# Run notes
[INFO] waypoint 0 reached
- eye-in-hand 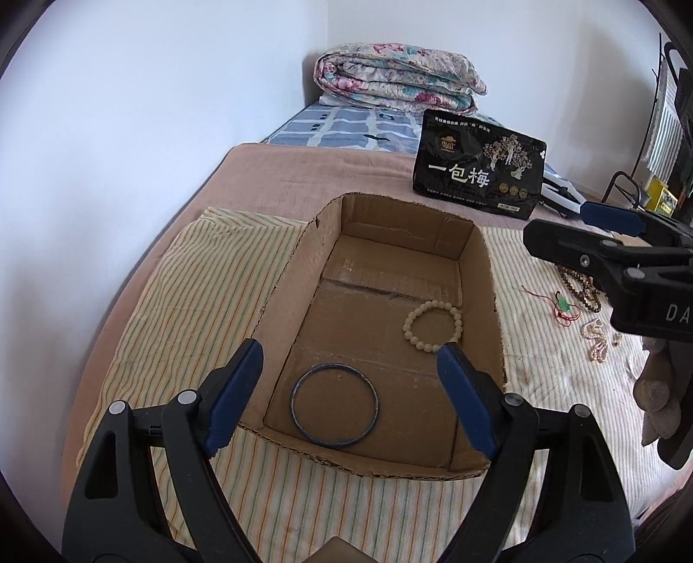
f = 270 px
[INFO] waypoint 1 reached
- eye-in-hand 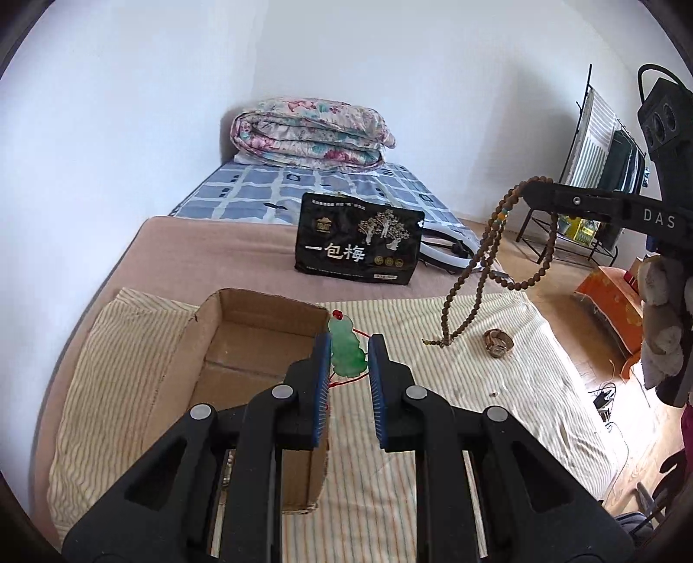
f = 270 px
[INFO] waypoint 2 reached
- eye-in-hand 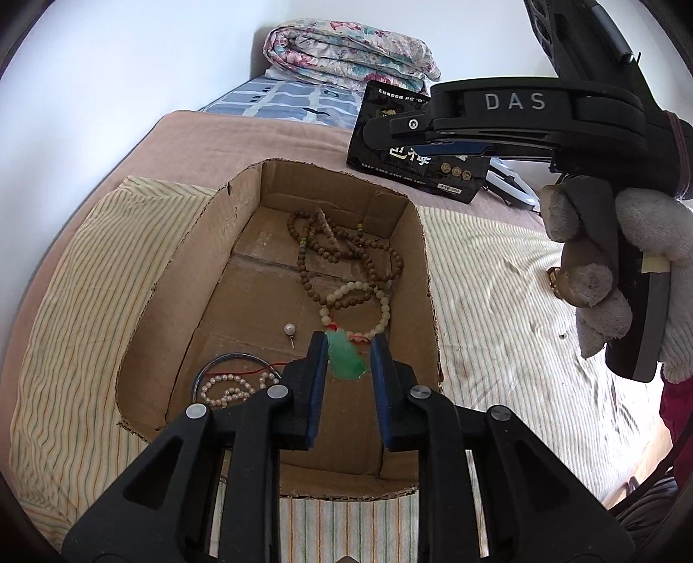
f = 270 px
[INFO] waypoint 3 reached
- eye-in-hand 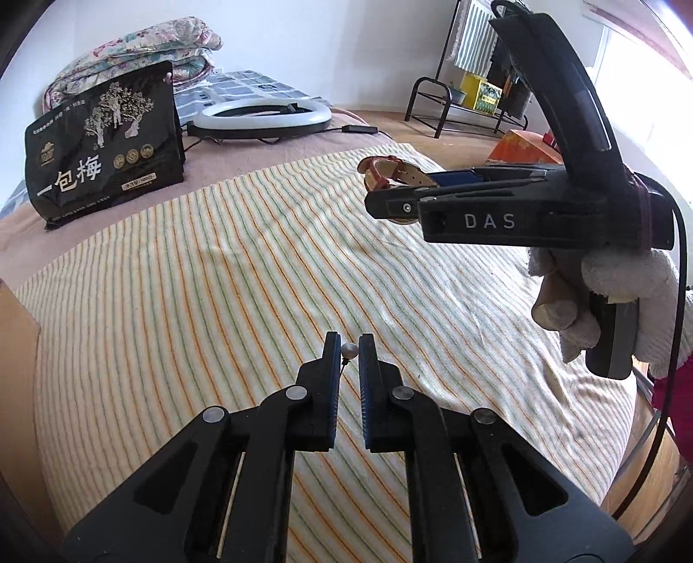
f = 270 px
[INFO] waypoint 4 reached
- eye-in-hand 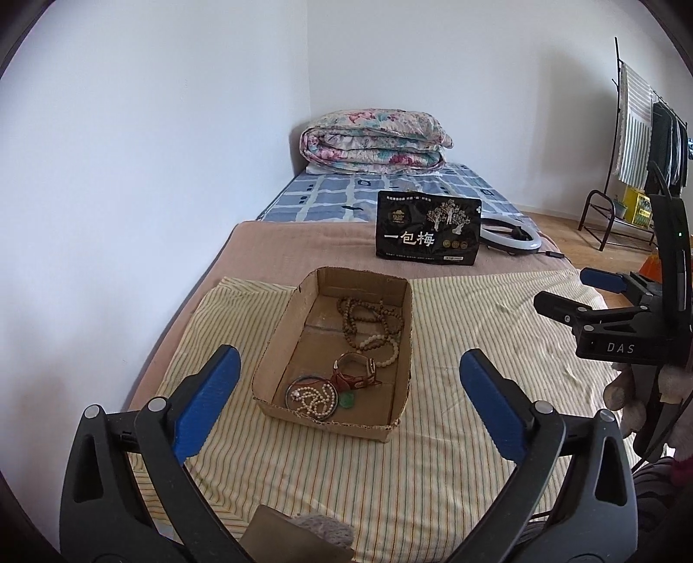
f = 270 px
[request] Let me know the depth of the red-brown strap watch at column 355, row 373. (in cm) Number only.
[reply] 35
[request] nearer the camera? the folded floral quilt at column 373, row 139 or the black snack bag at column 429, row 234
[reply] black snack bag
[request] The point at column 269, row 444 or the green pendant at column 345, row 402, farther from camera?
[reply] green pendant at column 345, row 402
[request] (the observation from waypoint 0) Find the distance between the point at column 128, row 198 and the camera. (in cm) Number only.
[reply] 26
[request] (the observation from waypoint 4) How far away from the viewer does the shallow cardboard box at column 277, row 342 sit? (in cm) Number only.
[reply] 34
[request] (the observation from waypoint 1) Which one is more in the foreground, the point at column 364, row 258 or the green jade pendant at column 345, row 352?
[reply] green jade pendant at column 345, row 352
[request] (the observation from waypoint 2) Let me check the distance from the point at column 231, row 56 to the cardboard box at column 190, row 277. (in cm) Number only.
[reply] 85
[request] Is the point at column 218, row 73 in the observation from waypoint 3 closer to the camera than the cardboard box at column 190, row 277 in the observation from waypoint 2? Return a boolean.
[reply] false
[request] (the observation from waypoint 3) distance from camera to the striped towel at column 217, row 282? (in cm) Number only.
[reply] 18
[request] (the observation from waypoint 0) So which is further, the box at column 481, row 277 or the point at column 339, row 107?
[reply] point at column 339, row 107
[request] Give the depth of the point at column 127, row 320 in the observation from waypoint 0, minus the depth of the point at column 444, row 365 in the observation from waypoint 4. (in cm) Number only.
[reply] -13
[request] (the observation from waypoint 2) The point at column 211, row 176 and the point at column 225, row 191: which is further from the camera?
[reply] point at column 211, row 176
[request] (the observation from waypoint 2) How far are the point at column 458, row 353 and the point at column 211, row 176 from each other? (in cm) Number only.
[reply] 36
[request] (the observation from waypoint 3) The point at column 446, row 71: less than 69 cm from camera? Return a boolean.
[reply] false
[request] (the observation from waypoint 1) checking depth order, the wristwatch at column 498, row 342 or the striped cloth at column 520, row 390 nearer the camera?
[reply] striped cloth
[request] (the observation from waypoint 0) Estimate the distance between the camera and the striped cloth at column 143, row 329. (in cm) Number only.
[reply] 23
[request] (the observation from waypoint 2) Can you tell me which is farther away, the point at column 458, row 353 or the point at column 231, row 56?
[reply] point at column 231, row 56
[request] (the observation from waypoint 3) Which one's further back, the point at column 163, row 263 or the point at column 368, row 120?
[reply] point at column 368, row 120
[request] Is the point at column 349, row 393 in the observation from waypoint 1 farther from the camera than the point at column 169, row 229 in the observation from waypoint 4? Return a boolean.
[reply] false
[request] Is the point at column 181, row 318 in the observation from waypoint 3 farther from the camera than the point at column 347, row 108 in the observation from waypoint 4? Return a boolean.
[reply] false
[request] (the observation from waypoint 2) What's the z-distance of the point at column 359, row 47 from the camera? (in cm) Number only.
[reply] 77
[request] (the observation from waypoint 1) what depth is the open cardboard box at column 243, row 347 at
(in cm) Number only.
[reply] 33
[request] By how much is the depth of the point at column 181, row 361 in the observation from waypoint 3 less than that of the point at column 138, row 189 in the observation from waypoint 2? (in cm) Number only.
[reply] 12
